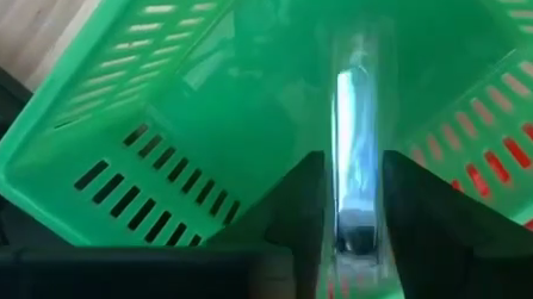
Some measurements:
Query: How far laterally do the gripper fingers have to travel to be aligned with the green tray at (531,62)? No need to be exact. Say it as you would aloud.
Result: Six centimetres right.
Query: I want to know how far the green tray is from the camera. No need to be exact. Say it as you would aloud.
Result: Thirteen centimetres.
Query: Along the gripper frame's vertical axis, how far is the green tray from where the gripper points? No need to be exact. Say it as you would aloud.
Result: Two centimetres up.
